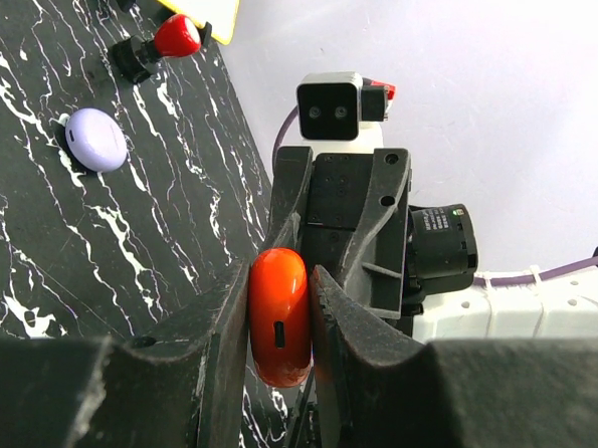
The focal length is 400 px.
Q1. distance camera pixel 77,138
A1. About 27.2 cm.

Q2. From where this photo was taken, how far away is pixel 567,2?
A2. About 56.2 cm.

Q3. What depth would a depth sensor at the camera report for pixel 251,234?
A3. About 54.4 cm.

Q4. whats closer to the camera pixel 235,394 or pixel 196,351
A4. Pixel 196,351.

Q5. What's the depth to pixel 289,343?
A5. About 12.3 cm.

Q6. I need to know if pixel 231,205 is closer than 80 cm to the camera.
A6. Yes.

